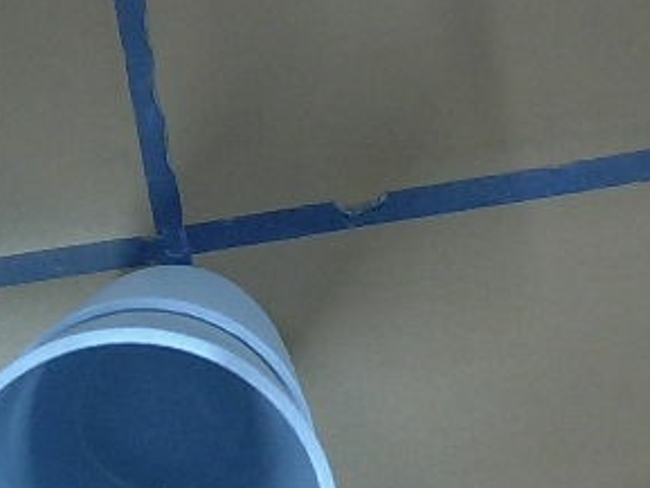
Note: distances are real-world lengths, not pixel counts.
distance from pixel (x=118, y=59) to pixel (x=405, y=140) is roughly 9.4 cm
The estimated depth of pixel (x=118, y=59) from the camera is 32.7 cm.
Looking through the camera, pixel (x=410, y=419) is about 34.9 cm away.
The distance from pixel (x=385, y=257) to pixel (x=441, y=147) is 3.9 cm.
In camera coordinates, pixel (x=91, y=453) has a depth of 32.6 cm.
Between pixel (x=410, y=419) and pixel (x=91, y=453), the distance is 10.5 cm.
